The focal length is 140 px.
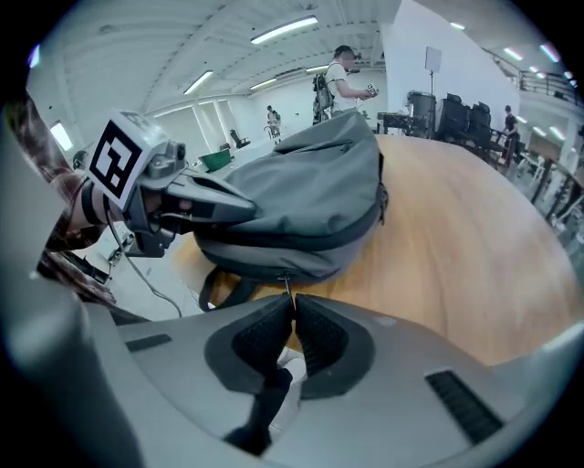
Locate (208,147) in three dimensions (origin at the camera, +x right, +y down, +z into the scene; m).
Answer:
(-3.391, -3.187, 4.465)

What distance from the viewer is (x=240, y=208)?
160 mm

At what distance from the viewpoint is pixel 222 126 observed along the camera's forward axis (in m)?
4.634

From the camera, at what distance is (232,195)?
0.163 meters

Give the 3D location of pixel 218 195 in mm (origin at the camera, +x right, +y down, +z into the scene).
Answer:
(-88, -38, 145)

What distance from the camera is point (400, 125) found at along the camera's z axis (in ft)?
3.593

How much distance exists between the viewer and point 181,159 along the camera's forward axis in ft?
0.445

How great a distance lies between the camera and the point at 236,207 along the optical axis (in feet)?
0.515

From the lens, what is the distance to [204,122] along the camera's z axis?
3.970 meters

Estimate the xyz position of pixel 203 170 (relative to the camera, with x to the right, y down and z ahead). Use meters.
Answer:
(-3.403, -2.176, 4.418)

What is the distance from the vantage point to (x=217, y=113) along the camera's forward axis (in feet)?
13.950

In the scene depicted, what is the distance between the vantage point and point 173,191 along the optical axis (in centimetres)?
11.4
